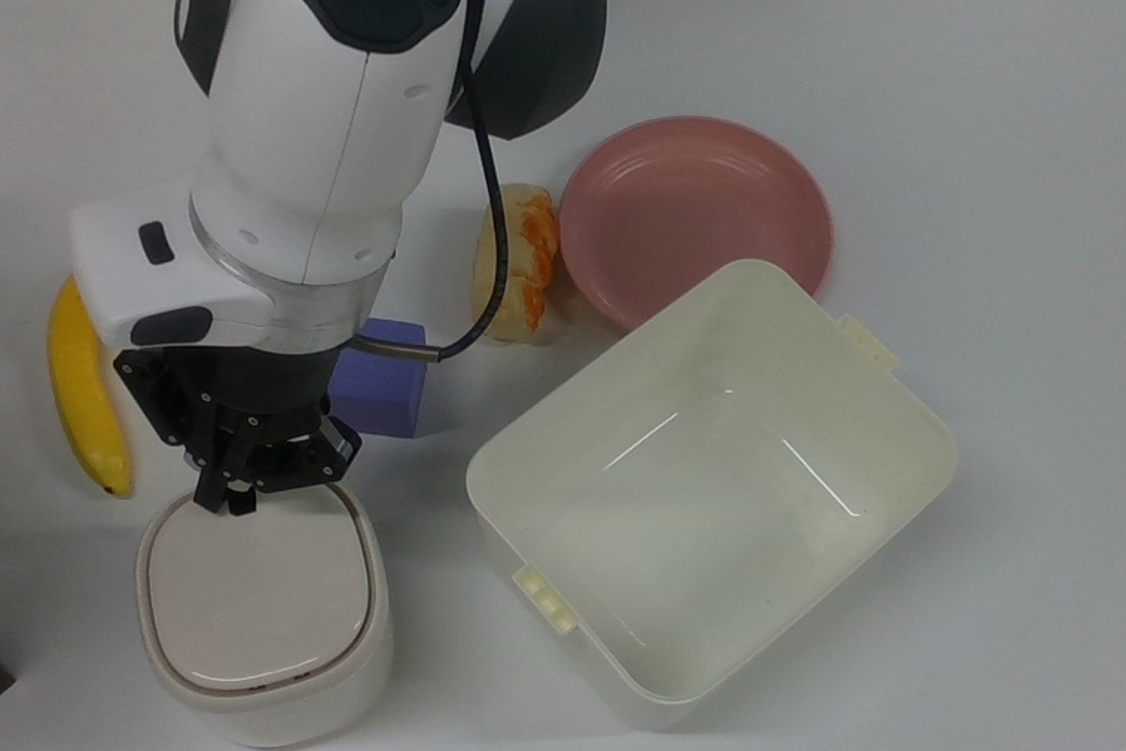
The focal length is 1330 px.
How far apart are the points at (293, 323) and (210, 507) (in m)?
0.20
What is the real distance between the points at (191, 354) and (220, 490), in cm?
12.6
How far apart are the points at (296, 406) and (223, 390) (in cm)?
3.6
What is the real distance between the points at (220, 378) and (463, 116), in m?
0.16
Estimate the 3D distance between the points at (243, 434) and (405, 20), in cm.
26.1
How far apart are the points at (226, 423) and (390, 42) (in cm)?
26.7
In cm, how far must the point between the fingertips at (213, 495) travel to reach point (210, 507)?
1.3
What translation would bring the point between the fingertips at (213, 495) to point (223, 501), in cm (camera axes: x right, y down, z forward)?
0.9, 0.2, -1.3
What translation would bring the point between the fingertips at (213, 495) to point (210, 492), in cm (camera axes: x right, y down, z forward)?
0.3, -0.3, -2.0
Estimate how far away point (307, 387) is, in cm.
60.7
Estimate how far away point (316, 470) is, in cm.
66.2
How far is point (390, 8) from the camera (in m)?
0.45
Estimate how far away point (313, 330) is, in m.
0.56
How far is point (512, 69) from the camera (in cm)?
56.2
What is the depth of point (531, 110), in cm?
58.0
